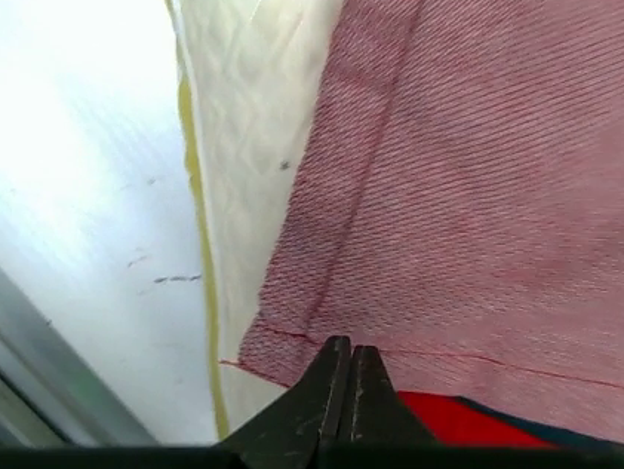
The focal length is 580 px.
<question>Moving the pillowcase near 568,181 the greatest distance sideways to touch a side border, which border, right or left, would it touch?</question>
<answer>left</answer>
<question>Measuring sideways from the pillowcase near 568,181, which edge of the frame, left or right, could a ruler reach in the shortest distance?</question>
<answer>right</answer>
